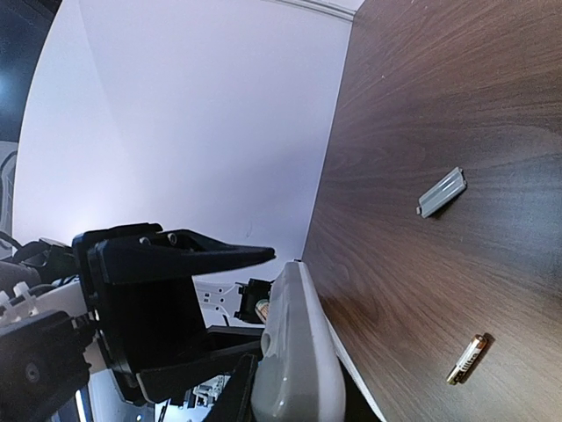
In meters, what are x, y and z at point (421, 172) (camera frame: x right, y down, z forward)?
(0.146, -0.039, 0.296)

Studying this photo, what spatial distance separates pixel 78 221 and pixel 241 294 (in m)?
0.567

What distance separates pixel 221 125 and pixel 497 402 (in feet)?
2.483

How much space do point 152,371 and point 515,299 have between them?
0.214 meters

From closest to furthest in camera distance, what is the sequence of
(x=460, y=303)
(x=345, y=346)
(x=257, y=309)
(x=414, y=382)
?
1. (x=460, y=303)
2. (x=414, y=382)
3. (x=345, y=346)
4. (x=257, y=309)

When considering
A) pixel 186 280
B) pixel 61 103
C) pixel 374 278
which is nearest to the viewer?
pixel 186 280

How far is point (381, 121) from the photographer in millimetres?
420

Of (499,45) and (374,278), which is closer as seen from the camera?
(499,45)

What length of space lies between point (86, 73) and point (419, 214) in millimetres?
906

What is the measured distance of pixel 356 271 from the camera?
41.1cm

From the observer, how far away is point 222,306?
517 millimetres

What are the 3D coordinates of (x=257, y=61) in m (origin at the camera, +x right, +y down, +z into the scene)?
(-0.072, -0.390, 0.724)

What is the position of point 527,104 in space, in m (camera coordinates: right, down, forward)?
(0.175, -0.076, 0.156)

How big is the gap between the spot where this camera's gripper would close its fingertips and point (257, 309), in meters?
0.476

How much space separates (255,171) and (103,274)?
65.0 cm

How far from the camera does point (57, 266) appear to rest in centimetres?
20.0

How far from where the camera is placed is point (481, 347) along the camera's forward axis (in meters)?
0.157

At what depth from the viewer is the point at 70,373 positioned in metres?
0.086

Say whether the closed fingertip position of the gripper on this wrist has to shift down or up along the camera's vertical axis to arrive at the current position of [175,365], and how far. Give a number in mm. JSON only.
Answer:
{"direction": "down", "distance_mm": 17}

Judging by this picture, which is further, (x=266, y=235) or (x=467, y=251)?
(x=266, y=235)

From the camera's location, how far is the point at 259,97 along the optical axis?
73.6 cm

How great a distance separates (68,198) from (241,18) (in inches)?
28.11

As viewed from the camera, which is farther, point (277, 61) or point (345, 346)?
point (277, 61)

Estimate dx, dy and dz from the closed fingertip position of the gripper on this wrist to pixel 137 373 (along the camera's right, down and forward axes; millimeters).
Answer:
(-74, 26, 27)

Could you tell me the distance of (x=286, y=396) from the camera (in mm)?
54

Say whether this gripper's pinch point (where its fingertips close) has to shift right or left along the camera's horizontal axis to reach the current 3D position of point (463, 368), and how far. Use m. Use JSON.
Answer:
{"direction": "right", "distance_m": 0.124}

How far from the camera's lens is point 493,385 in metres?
0.138
